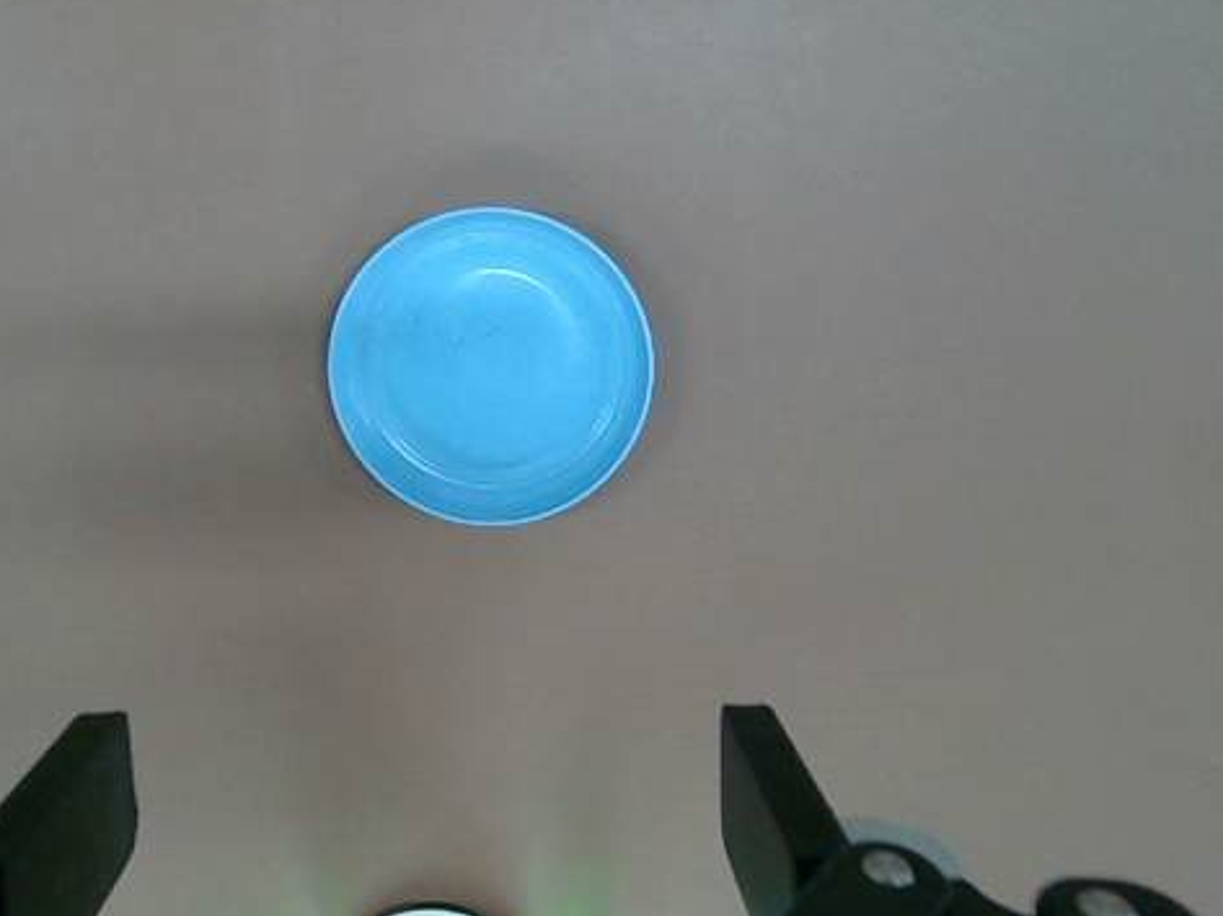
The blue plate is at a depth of 627 millimetres.
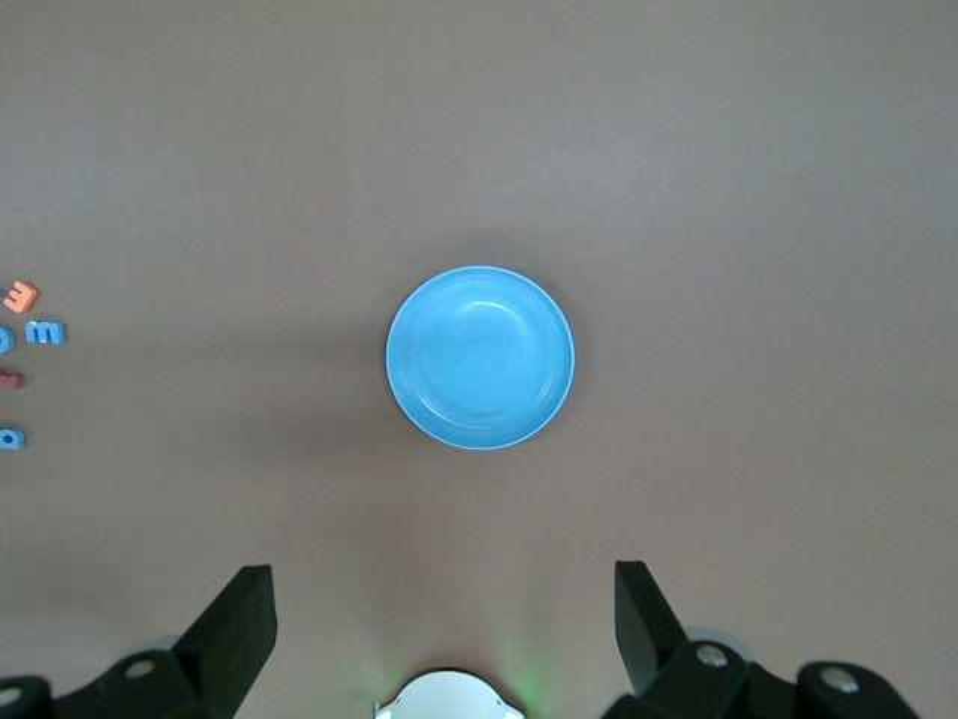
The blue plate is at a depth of 627 millimetres.
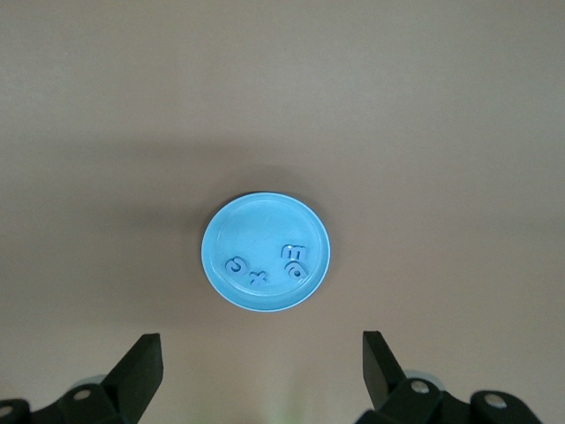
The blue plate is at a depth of 542 millimetres.
